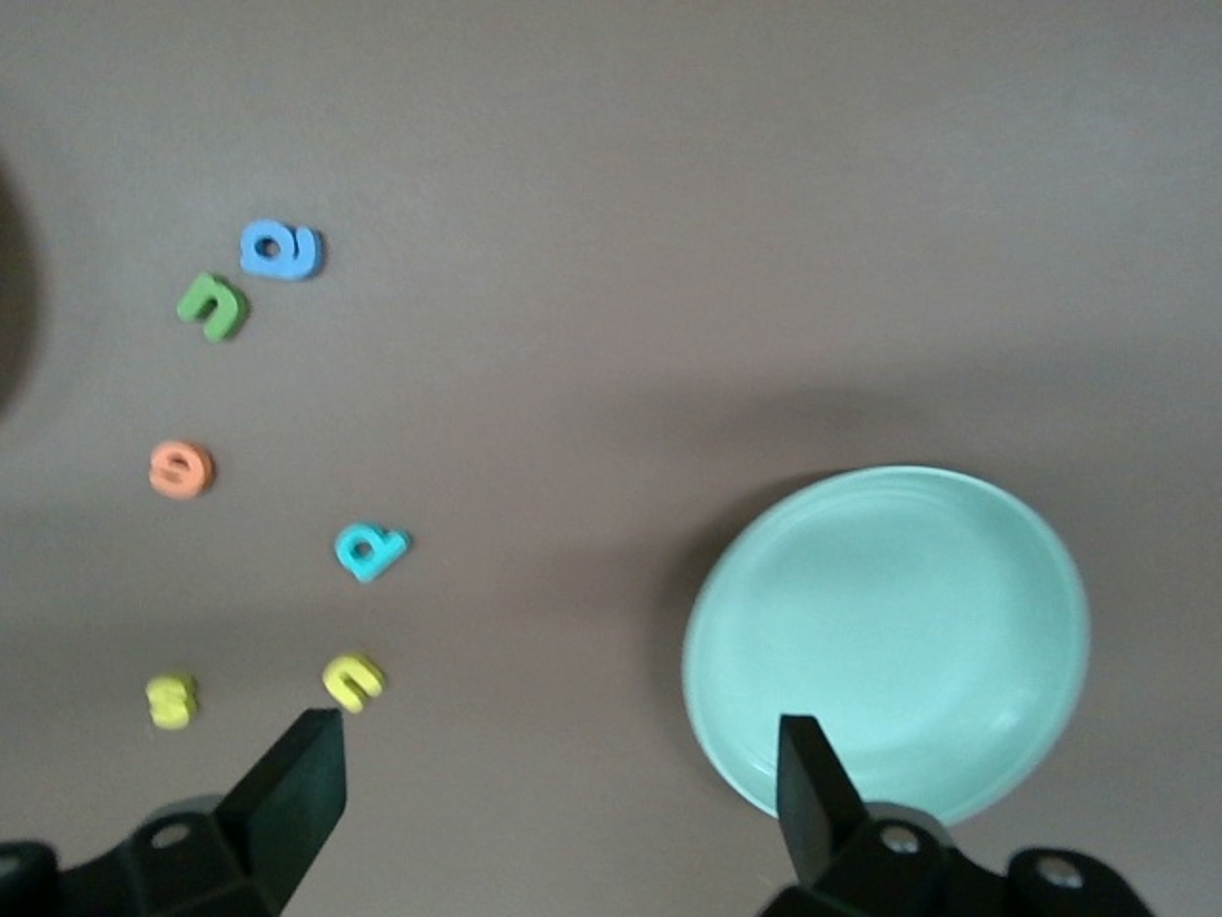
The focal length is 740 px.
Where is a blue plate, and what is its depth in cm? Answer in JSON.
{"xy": [902, 606], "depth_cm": 37.7}
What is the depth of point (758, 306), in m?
0.349
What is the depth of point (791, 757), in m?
0.134
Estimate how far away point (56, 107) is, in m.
0.324
